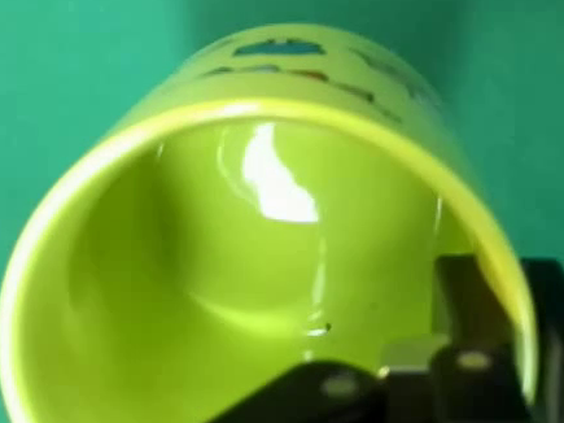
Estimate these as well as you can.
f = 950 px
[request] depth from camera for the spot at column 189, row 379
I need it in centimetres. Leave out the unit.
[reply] 21.4
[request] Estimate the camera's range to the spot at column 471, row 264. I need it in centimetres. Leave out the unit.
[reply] 15.9
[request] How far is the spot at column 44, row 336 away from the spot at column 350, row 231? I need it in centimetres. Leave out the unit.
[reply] 9.3
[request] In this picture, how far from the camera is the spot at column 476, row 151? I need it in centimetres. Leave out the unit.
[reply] 29.8
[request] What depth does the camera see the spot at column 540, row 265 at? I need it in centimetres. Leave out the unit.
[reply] 15.9
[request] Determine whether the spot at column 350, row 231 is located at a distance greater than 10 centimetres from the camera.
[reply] yep
